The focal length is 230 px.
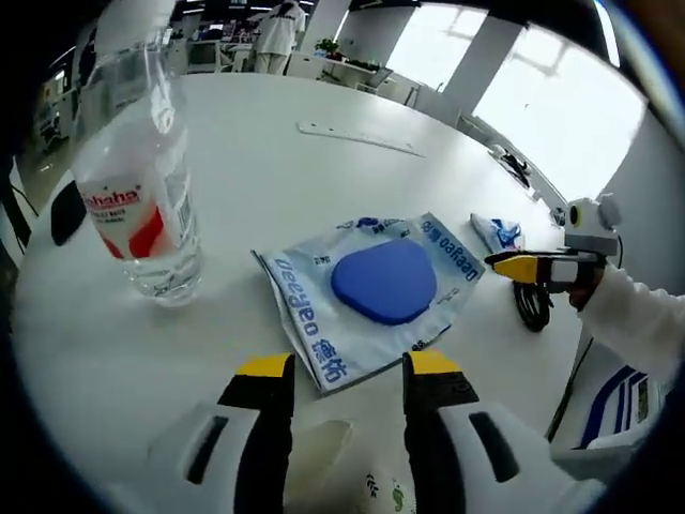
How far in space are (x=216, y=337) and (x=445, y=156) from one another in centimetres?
64.4

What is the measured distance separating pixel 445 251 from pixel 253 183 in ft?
0.735

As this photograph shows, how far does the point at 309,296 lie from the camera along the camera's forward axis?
0.492 feet

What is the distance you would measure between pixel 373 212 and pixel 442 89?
11.293ft

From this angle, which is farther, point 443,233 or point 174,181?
point 443,233

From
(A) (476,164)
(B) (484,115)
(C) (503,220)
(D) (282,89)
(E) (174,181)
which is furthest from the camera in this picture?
(B) (484,115)

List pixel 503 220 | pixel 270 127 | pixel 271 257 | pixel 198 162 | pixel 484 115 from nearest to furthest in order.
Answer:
pixel 271 257, pixel 198 162, pixel 270 127, pixel 503 220, pixel 484 115

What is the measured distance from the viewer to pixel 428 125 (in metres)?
0.772

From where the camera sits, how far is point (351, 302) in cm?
16.3

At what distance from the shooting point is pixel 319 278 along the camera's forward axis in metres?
0.167

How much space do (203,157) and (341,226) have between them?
198 mm

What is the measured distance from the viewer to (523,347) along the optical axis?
213 millimetres

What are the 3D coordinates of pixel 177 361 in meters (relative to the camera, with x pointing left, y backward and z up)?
(0.110, -0.101, -0.068)

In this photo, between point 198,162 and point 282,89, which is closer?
point 198,162

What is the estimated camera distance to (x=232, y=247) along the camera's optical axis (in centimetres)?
16.6

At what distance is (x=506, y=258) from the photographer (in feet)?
0.637

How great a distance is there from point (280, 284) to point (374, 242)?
10.8cm

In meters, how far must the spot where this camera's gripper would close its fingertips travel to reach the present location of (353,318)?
0.039

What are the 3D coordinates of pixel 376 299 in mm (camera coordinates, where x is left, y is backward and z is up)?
(-21, -170, -34)

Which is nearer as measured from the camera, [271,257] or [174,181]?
[174,181]

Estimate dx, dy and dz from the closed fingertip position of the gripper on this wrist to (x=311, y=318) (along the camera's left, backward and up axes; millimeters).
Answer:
(21, -15, 10)

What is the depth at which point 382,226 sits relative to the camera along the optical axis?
230 mm

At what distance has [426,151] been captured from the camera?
50.0 centimetres

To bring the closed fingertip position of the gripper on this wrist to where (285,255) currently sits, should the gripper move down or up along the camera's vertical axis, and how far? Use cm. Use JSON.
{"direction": "up", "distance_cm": 5.0}

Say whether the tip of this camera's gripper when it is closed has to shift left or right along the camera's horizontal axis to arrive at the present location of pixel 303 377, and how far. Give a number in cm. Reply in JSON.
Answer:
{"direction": "left", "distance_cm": 2.7}

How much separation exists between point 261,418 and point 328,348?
7.9 centimetres

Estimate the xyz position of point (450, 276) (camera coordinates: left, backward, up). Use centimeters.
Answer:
(-10.6, -22.0, -2.3)
